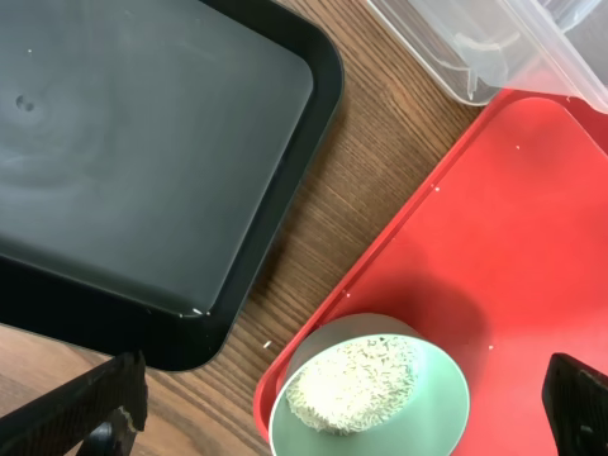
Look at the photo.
**Question:** Is the red tray near (547,252) closest to the right or left edge of the photo?
**Answer:** right

**Question:** Which side of the black tray near (15,284) would you tap to send it toward the middle of the picture, left or right?
**Answer:** left

